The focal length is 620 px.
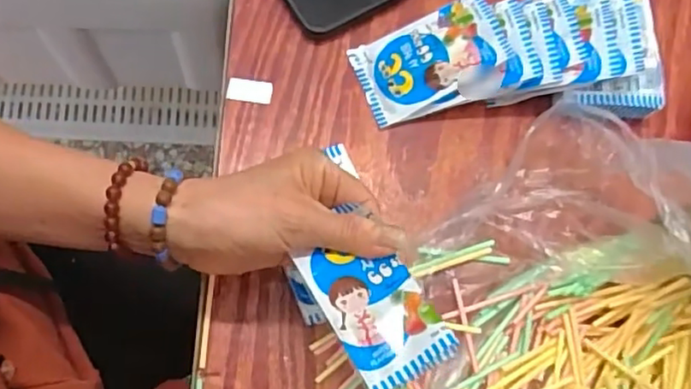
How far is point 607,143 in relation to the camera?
1.364 ft

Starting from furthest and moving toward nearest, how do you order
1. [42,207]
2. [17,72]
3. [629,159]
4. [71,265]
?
[17,72] > [71,265] > [629,159] > [42,207]

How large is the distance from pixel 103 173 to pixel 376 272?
6.13 inches

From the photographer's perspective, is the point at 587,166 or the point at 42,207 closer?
the point at 42,207

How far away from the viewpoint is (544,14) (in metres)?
0.446

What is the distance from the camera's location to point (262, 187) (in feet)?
1.075

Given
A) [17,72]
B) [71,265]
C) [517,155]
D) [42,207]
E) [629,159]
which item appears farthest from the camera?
[17,72]

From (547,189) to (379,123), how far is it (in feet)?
0.408

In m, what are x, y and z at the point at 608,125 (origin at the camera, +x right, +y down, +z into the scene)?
(0.167, -0.044, 0.407)

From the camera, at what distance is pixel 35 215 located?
328mm

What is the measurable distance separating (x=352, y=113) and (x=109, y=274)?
0.239m

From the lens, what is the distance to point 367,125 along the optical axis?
45.3 cm

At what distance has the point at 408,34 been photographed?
0.457m

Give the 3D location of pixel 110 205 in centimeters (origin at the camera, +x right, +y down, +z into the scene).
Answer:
(-12.4, 0.6, 31.6)

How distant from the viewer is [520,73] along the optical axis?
0.431 m

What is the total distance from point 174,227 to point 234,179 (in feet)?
0.135

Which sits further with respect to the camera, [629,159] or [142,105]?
[142,105]

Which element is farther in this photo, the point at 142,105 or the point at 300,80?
the point at 142,105

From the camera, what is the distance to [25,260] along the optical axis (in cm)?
43.8

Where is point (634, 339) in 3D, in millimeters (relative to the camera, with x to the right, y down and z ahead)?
(183, 92, 409)

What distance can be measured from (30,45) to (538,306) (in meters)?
0.496

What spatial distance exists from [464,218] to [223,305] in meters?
0.173

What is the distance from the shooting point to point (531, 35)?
0.441m
